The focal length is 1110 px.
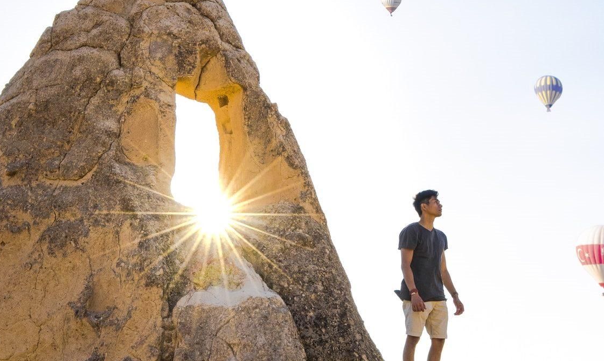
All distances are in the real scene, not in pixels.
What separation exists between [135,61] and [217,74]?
0.80 metres

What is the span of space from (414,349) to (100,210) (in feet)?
9.45

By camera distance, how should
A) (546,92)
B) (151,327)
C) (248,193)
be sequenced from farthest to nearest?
1. (546,92)
2. (248,193)
3. (151,327)

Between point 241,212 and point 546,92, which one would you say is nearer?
point 241,212

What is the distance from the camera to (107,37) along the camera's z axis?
10136 millimetres

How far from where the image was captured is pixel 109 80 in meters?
9.89

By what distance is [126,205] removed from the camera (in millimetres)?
9363

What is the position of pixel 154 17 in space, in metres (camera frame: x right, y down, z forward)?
(-1.36, -1.51, 10.18)

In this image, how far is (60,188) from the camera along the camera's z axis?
9560mm

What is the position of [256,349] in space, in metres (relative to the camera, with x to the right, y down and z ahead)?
(-0.34, 1.26, 8.34)

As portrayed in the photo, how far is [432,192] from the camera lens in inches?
341

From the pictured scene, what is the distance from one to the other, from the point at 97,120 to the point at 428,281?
10.7ft

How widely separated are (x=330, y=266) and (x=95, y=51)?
9.47 ft

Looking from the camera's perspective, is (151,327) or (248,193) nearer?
(151,327)

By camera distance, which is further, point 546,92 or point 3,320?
point 546,92

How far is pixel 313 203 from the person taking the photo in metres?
10.4

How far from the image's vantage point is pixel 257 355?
831 cm

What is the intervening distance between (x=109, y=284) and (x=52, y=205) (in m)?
0.89

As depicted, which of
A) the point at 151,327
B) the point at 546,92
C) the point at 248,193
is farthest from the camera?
the point at 546,92

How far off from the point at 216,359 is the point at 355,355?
161cm

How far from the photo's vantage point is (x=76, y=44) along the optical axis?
1017cm

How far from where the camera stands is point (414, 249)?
28.0 ft

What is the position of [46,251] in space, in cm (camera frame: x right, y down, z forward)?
(-217, 60, 940)
